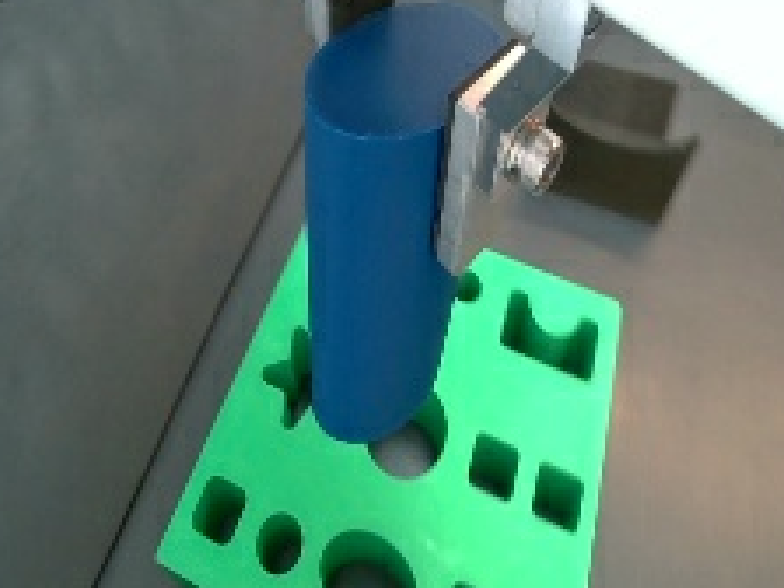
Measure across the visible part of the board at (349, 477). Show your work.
Physical size ≈ 23.9 cm
Edges: (198, 458), (598, 510)
Size in pixels = sqrt((598 - 198)^2 + (510 - 458)^2) = 403 px
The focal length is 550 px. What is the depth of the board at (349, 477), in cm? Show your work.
Distance from the camera = focal length * physical size / size in pixels = 550 * 23.9 / 403 = 32.6 cm
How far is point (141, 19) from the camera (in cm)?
41.7
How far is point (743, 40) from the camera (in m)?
0.063
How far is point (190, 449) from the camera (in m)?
0.390
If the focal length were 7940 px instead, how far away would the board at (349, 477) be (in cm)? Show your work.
Distance from the camera = focal length * physical size / size in pixels = 7940 * 23.9 / 403 = 470.9 cm
